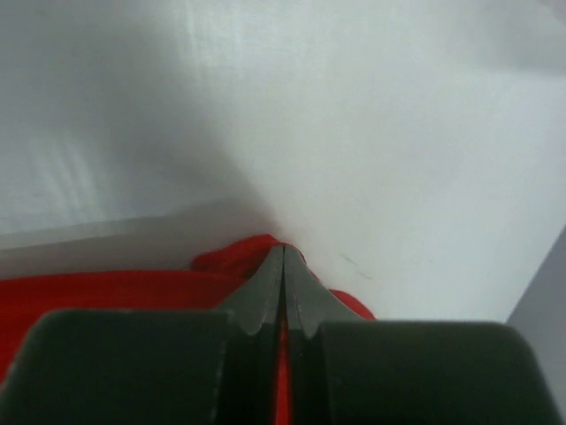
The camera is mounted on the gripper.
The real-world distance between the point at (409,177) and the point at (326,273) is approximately 0.070 m.
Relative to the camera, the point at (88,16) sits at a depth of 0.097 m.
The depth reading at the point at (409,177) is 0.187 m.
